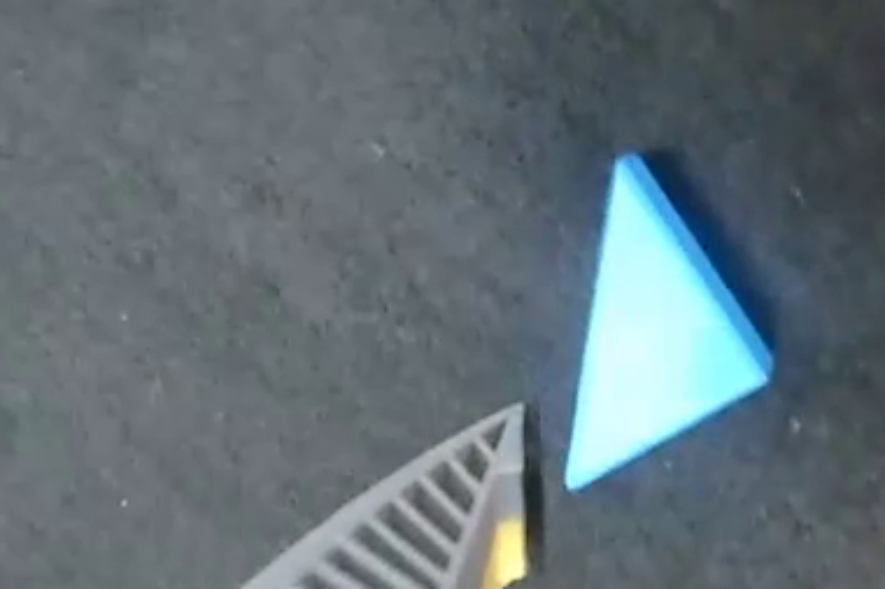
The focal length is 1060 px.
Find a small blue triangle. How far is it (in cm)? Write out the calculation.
Pixel: (660, 324)
Edges: (589, 318), (771, 346)
Apparent size = sqrt((771 - 589)**2 + (346 - 318)**2) = 184 px
Actual size ~ 2.4 cm
Distance from the camera = focal length * actual size / apparent size = 1060 * 2.4 / 184 = 13.8 cm
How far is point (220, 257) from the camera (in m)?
0.17
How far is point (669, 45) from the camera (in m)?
0.14
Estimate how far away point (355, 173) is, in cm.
15.7
